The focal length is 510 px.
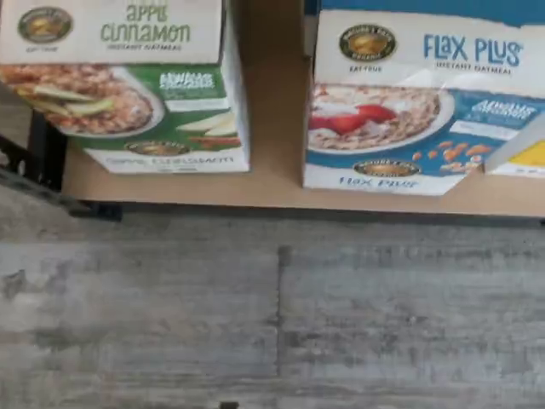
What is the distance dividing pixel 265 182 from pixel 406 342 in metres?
0.217

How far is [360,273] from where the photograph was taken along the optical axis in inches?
20.95

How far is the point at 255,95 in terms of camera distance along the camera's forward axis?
1.579 feet

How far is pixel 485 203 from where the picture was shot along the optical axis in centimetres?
46.5

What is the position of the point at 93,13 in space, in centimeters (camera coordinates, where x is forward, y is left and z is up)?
(28.1, 10.1, 10.9)

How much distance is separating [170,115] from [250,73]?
0.584 ft

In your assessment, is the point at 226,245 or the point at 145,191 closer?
the point at 145,191

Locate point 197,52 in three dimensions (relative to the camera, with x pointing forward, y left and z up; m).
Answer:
(0.276, 0.044, 0.086)

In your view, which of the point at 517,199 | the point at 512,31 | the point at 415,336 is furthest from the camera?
the point at 415,336

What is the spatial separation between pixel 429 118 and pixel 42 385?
0.462 meters

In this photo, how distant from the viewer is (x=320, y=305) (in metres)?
0.528

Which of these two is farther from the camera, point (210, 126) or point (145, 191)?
point (145, 191)

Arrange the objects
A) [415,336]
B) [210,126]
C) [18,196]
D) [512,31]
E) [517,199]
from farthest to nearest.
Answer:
[18,196]
[415,336]
[517,199]
[210,126]
[512,31]

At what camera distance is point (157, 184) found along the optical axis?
47.4 cm

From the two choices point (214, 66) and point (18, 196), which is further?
point (18, 196)

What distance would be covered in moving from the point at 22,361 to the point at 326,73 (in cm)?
45.1

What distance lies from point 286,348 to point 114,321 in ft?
0.592

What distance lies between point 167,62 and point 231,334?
325 mm

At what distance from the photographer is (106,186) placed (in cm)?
47.5

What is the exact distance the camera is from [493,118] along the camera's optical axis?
0.291 m

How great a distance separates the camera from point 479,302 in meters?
0.523

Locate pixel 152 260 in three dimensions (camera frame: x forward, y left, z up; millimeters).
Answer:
(544, 135, -49)

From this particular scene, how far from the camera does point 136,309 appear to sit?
53.6 centimetres
